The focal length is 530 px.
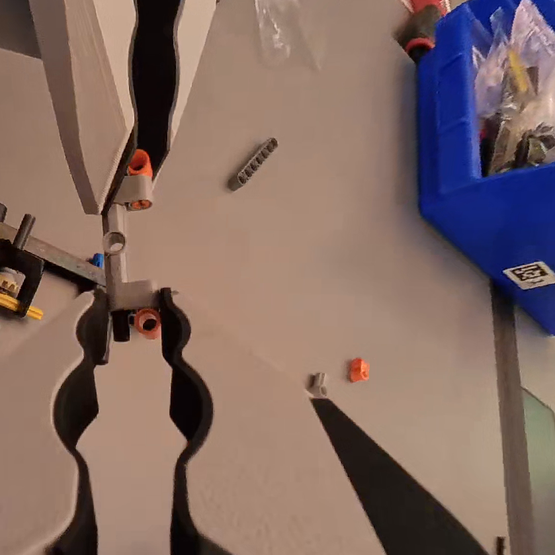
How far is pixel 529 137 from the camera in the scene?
50.5 centimetres

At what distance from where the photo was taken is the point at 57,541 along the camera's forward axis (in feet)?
0.20

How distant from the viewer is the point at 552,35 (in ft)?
1.87

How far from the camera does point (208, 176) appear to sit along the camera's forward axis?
310 mm

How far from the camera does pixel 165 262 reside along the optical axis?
0.866 ft

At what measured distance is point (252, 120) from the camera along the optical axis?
0.36m

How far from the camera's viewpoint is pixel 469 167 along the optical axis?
0.47 metres

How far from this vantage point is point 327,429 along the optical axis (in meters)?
0.09

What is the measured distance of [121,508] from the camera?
0.20m

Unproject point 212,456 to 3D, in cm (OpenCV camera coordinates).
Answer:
(-1.0, 2.8, 8.0)
